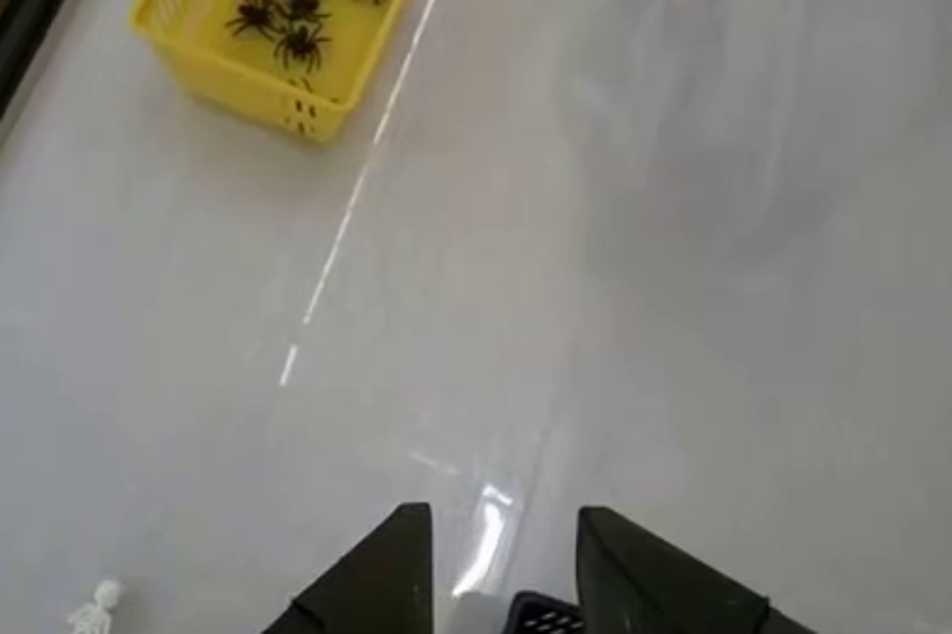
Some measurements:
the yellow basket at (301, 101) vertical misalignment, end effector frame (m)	up 0.063
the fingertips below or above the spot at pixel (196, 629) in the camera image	above
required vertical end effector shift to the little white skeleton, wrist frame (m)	down 0.154
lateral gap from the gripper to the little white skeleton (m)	left 0.165
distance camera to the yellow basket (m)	0.383
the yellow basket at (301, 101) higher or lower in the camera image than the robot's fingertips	higher
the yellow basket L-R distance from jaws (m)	left 0.077
